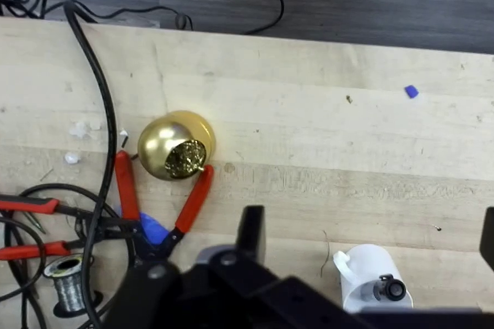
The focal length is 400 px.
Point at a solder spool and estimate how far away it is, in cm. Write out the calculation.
Location: (63, 270)
Edges: (62, 256), (66, 317)
Apparent span = √((66 - 62)² + (317 - 256)²) = 61 px
Physical span ≈ 7.0 cm
Distance = focal length · physical span / apparent span = 400 · 7.0 / 61 = 45.9 cm
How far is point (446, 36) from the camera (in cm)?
128.5
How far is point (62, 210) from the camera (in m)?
0.46
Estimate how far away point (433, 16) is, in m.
1.27
